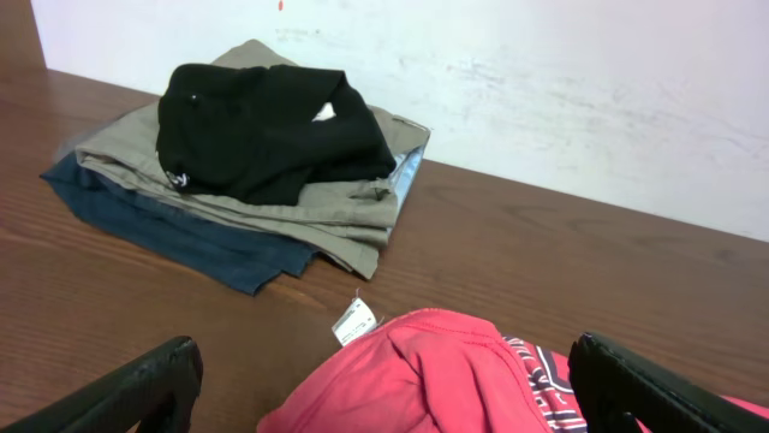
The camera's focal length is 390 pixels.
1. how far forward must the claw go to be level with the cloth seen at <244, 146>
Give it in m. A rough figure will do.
Ignoring sideways offset, the cloth seen at <244, 146> is ahead of the fingertips along the gripper's axis by 0.25 metres.
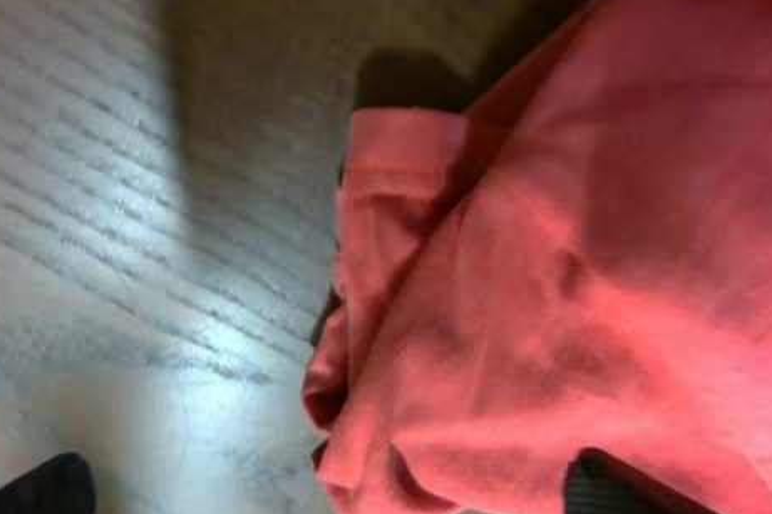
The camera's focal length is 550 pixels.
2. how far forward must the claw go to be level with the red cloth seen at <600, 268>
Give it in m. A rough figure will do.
Ignoring sideways offset, the red cloth seen at <600, 268> is ahead of the fingertips along the gripper's axis by 0.03 metres.
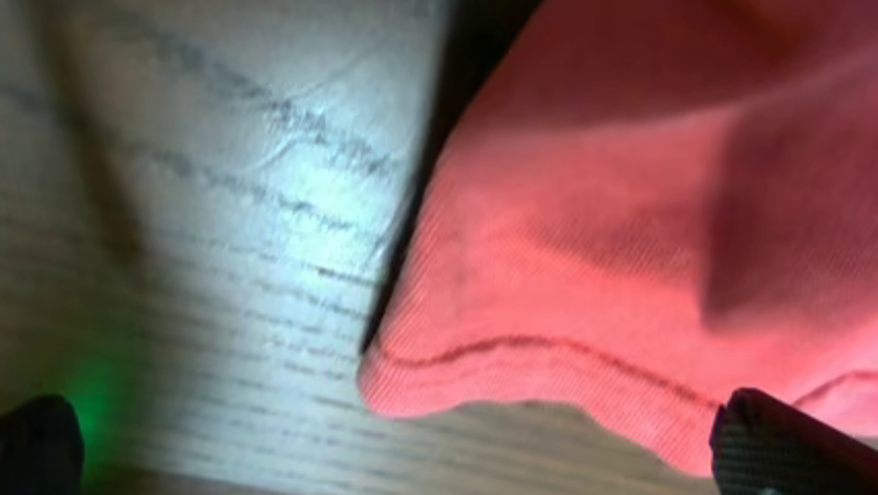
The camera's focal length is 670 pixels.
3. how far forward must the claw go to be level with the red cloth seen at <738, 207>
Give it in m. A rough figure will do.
Ignoring sideways offset, the red cloth seen at <738, 207> is ahead of the fingertips along the gripper's axis by 0.02 metres.
